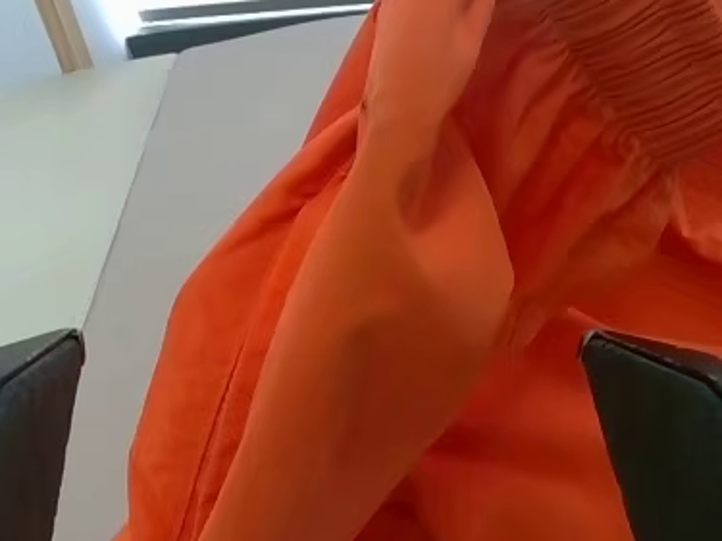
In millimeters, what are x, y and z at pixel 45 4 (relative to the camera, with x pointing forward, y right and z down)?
(755, -322, -273)

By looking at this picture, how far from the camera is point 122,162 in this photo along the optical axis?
23.10 inches

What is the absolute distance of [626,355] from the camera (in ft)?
0.334

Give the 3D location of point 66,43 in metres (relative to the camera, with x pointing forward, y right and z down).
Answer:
(0.784, -0.312, -0.242)

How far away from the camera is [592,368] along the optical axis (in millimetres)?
110

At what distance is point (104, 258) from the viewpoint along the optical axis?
483mm

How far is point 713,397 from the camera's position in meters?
0.083

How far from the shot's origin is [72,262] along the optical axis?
1.593ft

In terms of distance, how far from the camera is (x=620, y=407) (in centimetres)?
10.2

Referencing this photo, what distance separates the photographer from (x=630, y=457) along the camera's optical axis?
98 millimetres

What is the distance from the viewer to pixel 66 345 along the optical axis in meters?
0.096
